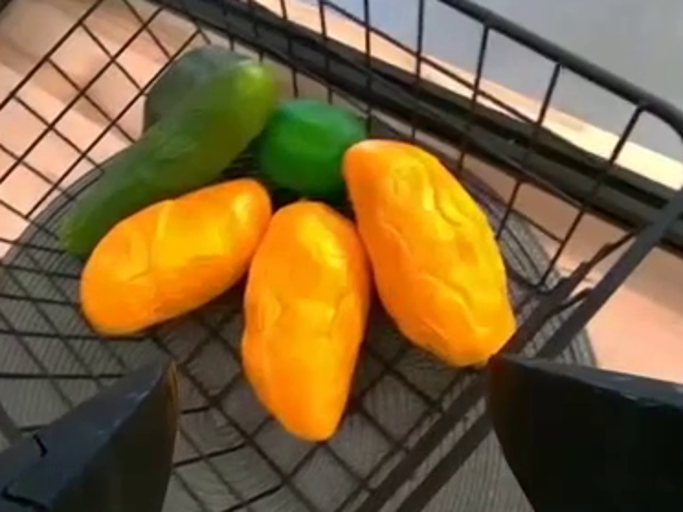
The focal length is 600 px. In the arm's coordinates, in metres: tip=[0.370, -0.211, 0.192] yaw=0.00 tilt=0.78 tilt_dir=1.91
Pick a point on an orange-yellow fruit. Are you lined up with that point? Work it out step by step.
Orange-yellow fruit: at (171, 257)
Going straight down, the gripper lands at: (431, 459)
Error right in the picture ≈ -0.114 m
Error up in the picture ≈ 0.095 m
Picture right, in the arm's axes = (cos(yaw), sin(yaw)) = (cos(0.00), sin(0.00)) = (1.000, 0.000)
Picture up, in the arm's axes = (-sin(yaw), cos(yaw)) = (0.000, 1.000)
Move = error right × picture right + error up × picture up = -0.114 × (1.000, 0.000) + 0.095 × (0.000, 1.000) = (-0.114, 0.095) m
New position = tip + move = (0.370, -0.211) + (-0.114, 0.095) = (0.256, -0.116) m
Length of the move = √((-0.114)² + 0.095²) = 0.148 m
Lined up (within 0.02 m)? 0.148 ≥ 0.02, so no
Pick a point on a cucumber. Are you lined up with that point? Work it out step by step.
Cucumber: at (188, 147)
Going straight down, the gripper lands at: (431, 459)
Error right in the picture ≈ -0.107 m
Error up in the picture ≈ 0.156 m
Picture right, in the arm's axes = (cos(yaw), sin(yaw)) = (cos(0.00), sin(0.00)) = (1.000, 0.000)
Picture up, in the arm's axes = (-sin(yaw), cos(yaw)) = (0.000, 1.000)
Move = error right × picture right + error up × picture up = -0.107 × (1.000, 0.000) + 0.156 × (0.000, 1.000) = (-0.107, 0.156) m
New position = tip + move = (0.370, -0.211) + (-0.107, 0.156) = (0.263, -0.055) m
Length of the move = √((-0.107)² + 0.156²) = 0.189 m
Lined up (within 0.02 m)? 0.189 ≥ 0.02, so no
